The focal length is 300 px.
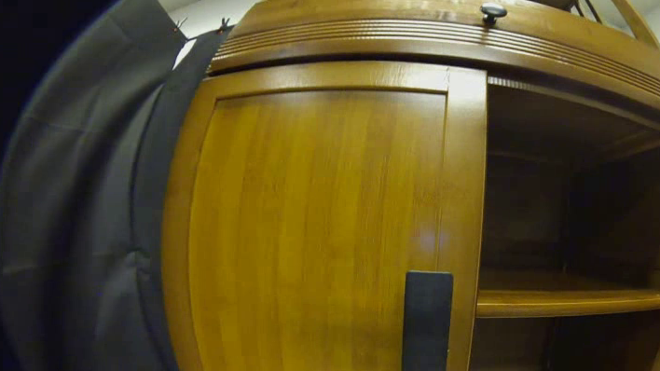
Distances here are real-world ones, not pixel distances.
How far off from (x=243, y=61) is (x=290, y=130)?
0.119 meters

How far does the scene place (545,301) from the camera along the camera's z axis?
0.181m

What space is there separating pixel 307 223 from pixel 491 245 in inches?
16.96

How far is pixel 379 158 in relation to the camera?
8.83 inches

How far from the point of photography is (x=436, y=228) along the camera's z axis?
0.670 feet

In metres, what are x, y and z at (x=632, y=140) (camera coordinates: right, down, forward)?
(0.349, -0.095, 0.223)

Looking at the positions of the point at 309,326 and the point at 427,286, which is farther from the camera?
the point at 309,326

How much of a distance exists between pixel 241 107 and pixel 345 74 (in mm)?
97

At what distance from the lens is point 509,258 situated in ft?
1.575

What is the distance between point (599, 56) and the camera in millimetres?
196

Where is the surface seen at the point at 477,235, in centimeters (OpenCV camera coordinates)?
(10.7, 4.0, 19.5)

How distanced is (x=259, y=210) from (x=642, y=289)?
43.0 cm

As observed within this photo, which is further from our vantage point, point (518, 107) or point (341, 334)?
point (518, 107)

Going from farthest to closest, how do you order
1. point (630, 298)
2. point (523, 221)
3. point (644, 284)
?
1. point (523, 221)
2. point (644, 284)
3. point (630, 298)

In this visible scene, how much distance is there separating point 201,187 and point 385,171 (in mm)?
163

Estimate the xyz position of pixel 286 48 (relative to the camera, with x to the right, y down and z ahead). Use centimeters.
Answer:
(-5.5, -15.3, 26.8)

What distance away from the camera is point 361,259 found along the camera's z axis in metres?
0.213

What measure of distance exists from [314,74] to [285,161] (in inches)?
3.62

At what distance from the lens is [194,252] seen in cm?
24.7

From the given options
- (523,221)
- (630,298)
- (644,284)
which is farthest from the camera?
(523,221)

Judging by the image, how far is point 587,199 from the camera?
15.37 inches

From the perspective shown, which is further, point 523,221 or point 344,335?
point 523,221

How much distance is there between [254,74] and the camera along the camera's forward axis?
0.268 metres
